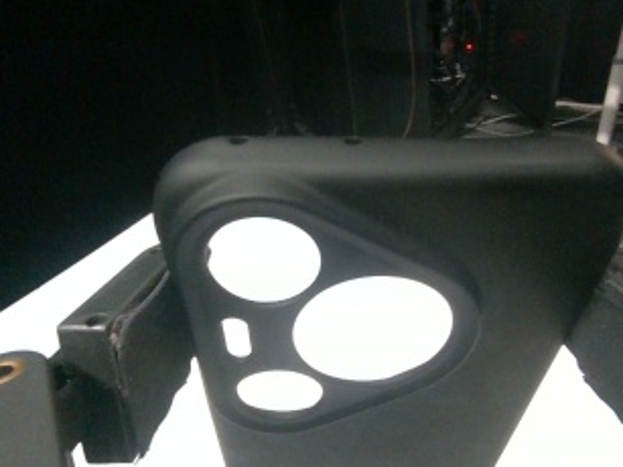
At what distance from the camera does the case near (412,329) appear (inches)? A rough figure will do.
3 in
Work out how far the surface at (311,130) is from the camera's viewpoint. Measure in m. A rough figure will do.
1.65 m
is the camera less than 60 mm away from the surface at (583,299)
No
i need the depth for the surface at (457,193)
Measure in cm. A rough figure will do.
7 cm
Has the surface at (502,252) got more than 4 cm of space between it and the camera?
Yes
